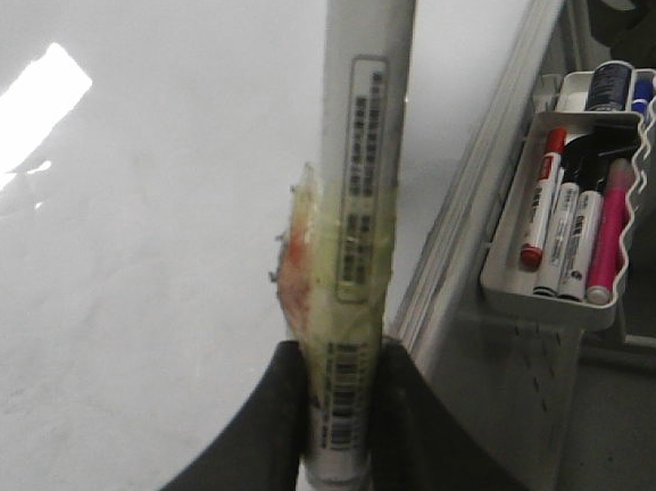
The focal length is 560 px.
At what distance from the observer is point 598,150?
0.441 metres

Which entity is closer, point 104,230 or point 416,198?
point 104,230

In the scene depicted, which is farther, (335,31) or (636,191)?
(636,191)

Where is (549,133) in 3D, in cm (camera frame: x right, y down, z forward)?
(19.0, -9.6, 47.4)

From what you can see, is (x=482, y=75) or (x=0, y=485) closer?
(x=0, y=485)

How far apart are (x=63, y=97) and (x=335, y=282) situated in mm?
158

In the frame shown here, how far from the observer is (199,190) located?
0.204 meters

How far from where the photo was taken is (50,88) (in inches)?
7.98

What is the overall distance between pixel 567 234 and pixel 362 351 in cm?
34.4

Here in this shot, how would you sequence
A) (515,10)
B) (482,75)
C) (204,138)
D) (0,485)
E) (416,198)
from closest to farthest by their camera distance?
(0,485) → (204,138) → (416,198) → (482,75) → (515,10)

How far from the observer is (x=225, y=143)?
0.712ft

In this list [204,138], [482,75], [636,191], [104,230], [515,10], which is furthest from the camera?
[636,191]

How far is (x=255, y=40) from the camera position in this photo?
24.5cm

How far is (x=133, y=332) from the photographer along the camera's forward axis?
0.579 feet

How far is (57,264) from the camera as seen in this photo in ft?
0.583

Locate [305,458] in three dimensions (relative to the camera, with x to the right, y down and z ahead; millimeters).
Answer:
(-4, 38, 103)

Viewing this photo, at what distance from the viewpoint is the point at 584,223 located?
397mm

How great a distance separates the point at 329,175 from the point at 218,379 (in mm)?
111

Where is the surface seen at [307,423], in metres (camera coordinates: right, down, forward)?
(-0.004, 0.031, 0.100)

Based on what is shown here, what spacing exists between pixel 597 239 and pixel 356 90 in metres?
0.356

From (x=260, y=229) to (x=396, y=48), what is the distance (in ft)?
0.436

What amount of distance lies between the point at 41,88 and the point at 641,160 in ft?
1.326

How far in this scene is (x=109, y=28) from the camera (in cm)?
22.2
